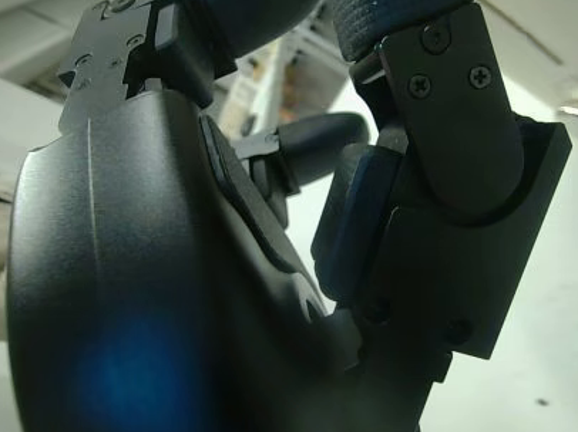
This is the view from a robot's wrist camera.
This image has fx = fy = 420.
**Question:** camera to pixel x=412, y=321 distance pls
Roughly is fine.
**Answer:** approx. 7 cm

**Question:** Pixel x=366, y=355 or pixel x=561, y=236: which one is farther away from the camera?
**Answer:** pixel x=561, y=236

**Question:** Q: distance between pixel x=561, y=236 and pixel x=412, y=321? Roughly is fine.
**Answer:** approx. 17 cm

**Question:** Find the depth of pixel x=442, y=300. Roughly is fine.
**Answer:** approx. 7 cm

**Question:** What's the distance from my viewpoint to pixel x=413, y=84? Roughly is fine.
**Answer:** approx. 7 cm

